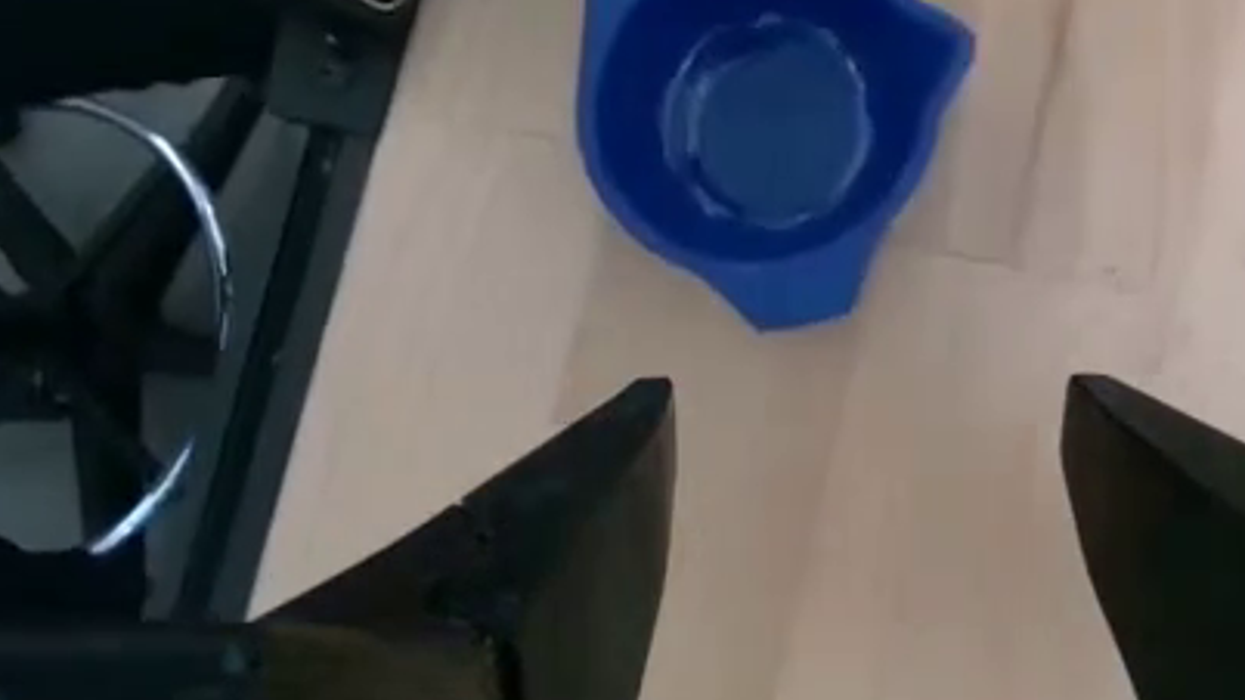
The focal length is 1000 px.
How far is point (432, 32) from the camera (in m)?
0.183
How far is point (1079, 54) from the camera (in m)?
0.166
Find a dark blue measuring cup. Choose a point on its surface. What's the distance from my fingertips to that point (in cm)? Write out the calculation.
Where the fingertips would meet: at (867, 416), depth ≈ 10.9 cm
Dark blue measuring cup: at (775, 66), depth ≈ 16.4 cm
Forward = object depth - fingertip depth = 16.4 - 10.9 = 5.5 cm
Right of the fingertips ≈ -1.0 cm
Down from the fingertips ≈ -4.8 cm
Straight-line distance = √(forward² + right² + down²) = √(5.5² + (-1.0)² + (-4.8)²) = 7.4 cm
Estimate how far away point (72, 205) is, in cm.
101.4
